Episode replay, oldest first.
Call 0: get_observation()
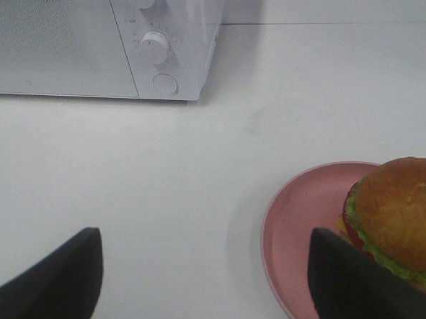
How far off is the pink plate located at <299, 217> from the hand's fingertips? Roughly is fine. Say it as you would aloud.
Two hundred ninety-seven millimetres
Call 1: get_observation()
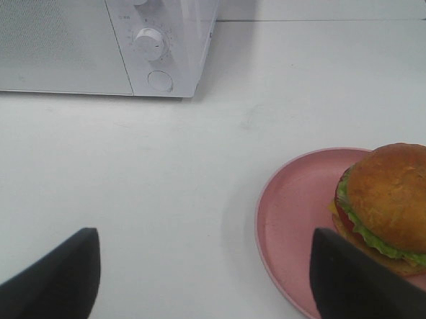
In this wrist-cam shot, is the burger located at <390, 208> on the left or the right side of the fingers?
Right
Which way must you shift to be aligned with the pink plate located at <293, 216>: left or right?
Right
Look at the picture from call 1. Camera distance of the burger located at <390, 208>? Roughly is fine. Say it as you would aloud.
Two hundred ninety millimetres
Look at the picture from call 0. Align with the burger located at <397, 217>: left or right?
Right
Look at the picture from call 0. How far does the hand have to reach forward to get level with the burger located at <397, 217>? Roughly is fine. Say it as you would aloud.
One hundred fifty millimetres
